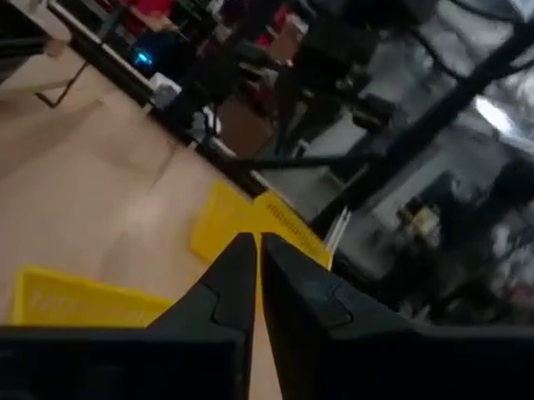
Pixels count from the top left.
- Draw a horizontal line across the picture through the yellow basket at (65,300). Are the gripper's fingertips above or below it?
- Above.
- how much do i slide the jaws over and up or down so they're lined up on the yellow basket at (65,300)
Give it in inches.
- Left: 4.1 inches, then down: 3.3 inches.
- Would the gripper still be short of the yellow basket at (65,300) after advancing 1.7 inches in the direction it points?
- Yep.
